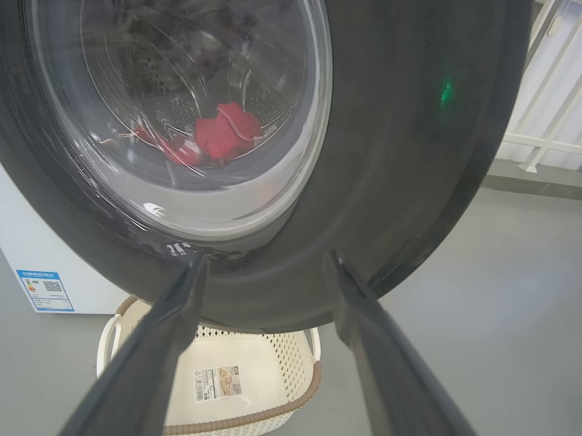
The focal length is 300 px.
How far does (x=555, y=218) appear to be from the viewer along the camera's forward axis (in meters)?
1.21

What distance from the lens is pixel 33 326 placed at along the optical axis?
502mm

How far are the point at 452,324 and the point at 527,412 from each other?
0.19m

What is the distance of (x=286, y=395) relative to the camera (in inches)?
19.08

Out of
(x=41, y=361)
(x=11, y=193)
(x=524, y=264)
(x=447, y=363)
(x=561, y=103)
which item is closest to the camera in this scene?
(x=11, y=193)

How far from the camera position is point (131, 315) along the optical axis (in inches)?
17.25

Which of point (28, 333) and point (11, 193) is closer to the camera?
point (11, 193)

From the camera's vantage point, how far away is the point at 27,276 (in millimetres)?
455

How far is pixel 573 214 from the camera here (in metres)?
1.26

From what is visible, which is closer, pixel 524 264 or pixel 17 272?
pixel 17 272

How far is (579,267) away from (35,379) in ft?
4.65

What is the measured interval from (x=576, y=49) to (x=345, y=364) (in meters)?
1.38

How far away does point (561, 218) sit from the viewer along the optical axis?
121.6cm

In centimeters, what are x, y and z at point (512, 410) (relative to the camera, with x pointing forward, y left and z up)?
(56.4, -40.5, -35.3)

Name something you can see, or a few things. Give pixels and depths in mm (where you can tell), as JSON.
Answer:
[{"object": "door glass", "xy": [226, 136]}, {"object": "white railing", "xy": [575, 91], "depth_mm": 1162}, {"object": "cream basket", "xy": [242, 388], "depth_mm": 496}]

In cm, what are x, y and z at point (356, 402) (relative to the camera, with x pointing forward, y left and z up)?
(52.1, -11.0, -31.8)

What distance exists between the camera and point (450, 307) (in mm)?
745

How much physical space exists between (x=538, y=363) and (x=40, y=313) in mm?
1021
